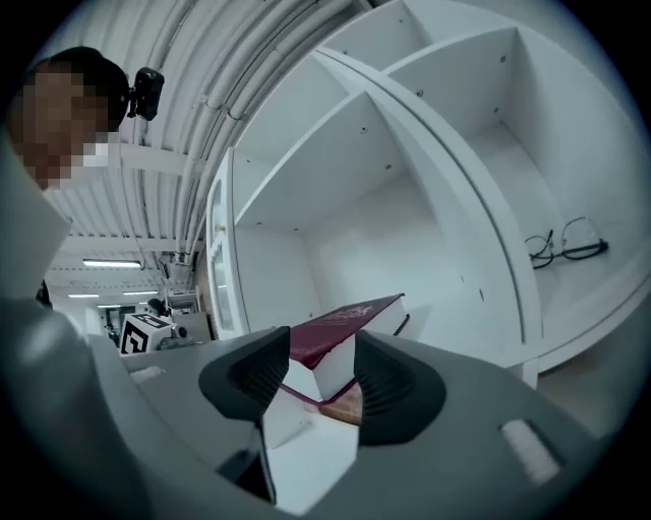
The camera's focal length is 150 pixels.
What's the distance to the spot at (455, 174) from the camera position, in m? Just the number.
0.089
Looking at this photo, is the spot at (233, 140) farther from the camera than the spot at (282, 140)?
Yes
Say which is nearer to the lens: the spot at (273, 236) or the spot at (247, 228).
spot at (247, 228)
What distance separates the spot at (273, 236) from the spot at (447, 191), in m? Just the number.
0.418
